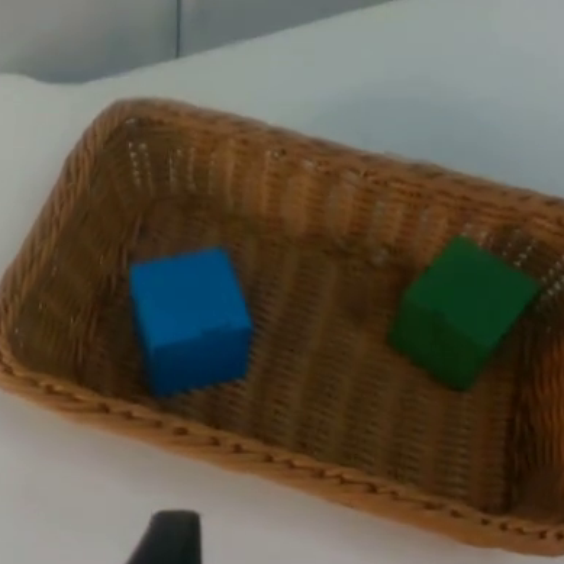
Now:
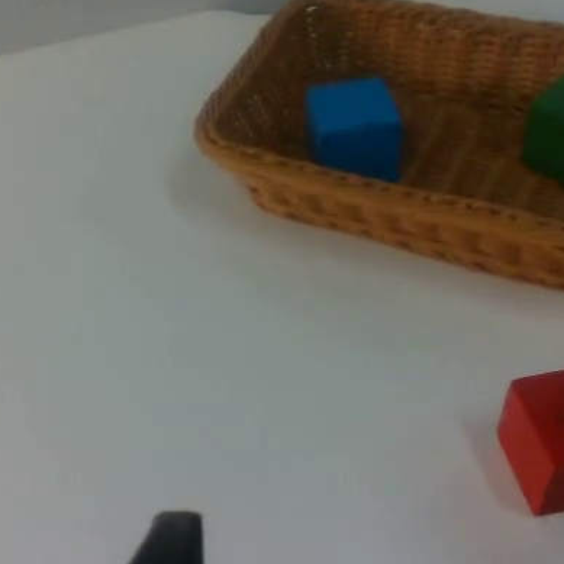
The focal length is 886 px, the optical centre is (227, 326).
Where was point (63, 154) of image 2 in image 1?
out of view
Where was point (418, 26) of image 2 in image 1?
[264, 155]
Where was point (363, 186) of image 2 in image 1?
[208, 442]
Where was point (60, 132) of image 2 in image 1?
out of view
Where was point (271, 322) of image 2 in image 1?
out of view
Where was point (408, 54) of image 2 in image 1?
[251, 185]
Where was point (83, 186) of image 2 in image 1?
out of view
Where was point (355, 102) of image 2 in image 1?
[193, 292]
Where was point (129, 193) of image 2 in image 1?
out of view
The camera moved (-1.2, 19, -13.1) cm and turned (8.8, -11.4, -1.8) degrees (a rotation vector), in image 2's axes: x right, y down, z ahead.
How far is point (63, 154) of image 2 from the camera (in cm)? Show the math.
Same point in image 1: out of view, so can't triangulate
Depth: about 64.3 cm
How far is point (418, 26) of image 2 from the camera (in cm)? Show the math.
Same point in image 1: (264, 155)
Lens distortion: small
With the camera's turn undone = (264, 155) rotated by (-8.8, 11.4, 1.8) degrees = (446, 295)
Parallax in y = 295 - 26 = 269 px
Pixels from centre = 295 - 326 = -31 px
Depth = (focal length * move down - pixels from centre * move ahead) / parallax = (886 * 19 - (-31) * (-13.1)) / 269 = (16834 - 406.1) / 269 = 16427.9 / 269 = 61.1 cm
